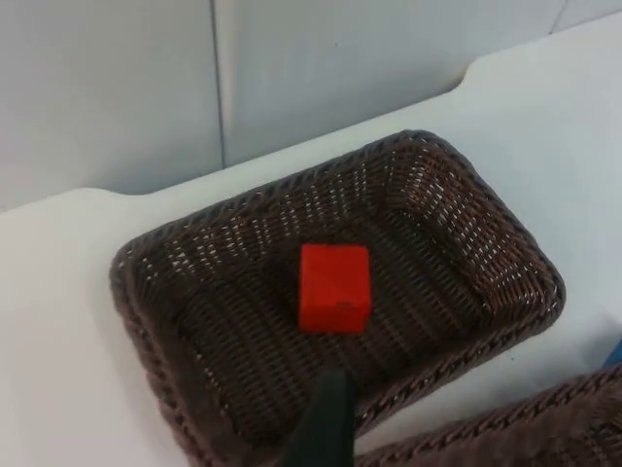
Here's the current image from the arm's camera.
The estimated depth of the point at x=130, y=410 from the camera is 0.432 meters.
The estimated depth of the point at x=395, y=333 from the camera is 0.461 meters.
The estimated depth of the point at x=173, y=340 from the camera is 0.429 meters.
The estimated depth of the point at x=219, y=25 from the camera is 0.448 meters.
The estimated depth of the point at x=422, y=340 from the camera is 0.461 meters.
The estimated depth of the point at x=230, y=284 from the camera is 0.470 meters.
